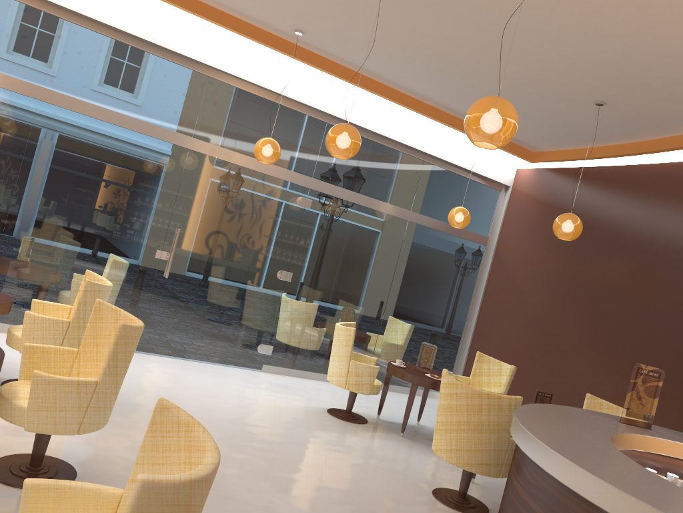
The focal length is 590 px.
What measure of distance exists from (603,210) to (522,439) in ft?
18.6

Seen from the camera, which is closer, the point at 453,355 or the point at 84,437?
the point at 84,437

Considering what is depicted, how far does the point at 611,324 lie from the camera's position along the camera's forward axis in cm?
719

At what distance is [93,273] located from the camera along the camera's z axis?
17.2 feet

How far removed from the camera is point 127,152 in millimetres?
6725

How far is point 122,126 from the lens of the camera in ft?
21.9

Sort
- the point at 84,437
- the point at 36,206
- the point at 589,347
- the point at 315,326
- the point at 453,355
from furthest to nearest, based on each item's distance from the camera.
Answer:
the point at 453,355, the point at 315,326, the point at 589,347, the point at 36,206, the point at 84,437

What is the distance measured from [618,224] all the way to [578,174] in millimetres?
1086

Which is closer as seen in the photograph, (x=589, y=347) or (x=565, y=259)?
(x=589, y=347)

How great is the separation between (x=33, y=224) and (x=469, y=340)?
6.31m

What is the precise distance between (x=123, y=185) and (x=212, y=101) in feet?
4.76

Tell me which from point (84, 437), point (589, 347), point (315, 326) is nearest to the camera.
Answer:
point (84, 437)

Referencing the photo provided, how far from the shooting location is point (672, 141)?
21.9 feet

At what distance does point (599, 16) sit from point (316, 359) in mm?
5381

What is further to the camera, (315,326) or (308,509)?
(315,326)

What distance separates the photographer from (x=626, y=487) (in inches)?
89.7

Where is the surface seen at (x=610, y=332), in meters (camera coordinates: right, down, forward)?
(3.26, 0.93, 7.17)

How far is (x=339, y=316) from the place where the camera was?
27.1 feet

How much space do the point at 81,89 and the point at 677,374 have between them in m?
7.06

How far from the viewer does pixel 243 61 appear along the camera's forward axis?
7.13 metres

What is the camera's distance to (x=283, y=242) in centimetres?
773

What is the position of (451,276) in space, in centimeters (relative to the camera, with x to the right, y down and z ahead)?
(168, 31, 907)

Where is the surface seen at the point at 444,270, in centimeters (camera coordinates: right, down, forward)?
(157, 22, 900)
